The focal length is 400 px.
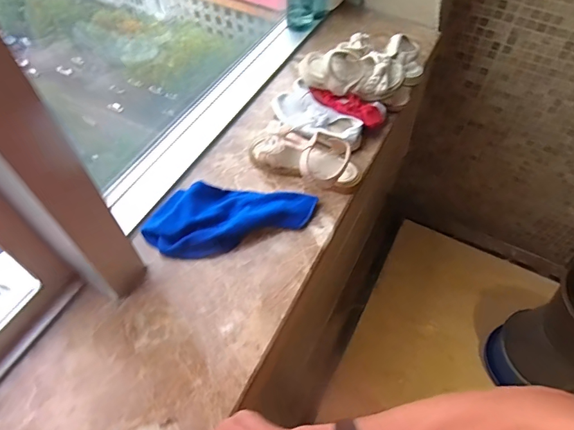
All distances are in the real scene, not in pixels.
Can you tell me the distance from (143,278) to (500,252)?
140.1cm

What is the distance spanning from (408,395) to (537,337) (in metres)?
0.424

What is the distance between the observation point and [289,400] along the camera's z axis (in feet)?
4.041

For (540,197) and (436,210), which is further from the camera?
(436,210)

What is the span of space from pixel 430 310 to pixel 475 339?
0.532 ft

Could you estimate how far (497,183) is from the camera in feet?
4.362

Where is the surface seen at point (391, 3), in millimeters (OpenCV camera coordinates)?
(242, -490, 920)

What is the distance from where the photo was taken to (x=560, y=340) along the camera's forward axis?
1025 millimetres

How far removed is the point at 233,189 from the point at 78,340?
1.027 feet

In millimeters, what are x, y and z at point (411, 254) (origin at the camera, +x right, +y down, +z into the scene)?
(445, 141, 1420)

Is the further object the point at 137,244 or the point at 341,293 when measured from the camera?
the point at 341,293

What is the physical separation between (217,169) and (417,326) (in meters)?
0.959

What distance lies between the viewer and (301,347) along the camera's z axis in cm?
130.7

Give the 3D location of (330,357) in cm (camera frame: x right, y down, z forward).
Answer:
(14.4, 46.9, 132.3)

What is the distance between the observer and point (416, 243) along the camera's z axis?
1433 mm

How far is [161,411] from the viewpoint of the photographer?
498mm

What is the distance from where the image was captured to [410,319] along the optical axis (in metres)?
1.353

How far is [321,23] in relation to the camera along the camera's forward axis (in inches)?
36.92

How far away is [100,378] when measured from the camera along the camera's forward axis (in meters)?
0.516

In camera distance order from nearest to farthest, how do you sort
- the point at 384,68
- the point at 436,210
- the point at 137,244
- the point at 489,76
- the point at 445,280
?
the point at 137,244
the point at 384,68
the point at 489,76
the point at 445,280
the point at 436,210

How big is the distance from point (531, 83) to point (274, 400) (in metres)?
1.151

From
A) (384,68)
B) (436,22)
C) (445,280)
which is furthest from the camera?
(445,280)

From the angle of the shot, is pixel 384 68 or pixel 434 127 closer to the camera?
pixel 384 68
